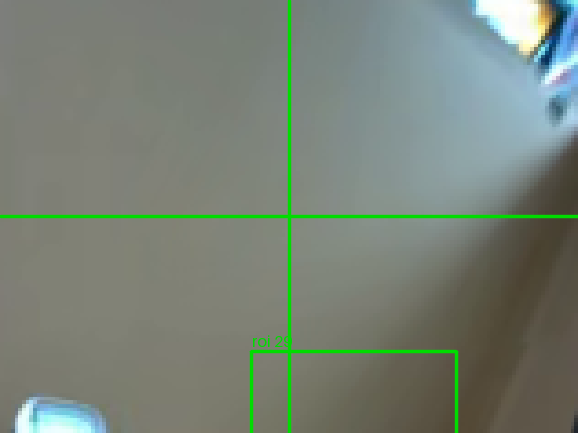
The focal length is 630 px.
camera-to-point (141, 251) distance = 68 cm
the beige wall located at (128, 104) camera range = 63 cm
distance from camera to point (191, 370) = 75 cm
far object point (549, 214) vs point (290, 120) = point (549, 214)
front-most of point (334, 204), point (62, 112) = point (62, 112)
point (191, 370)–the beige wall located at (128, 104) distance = 33 cm
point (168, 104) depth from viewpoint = 66 cm
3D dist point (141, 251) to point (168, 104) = 16 cm
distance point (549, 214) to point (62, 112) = 84 cm
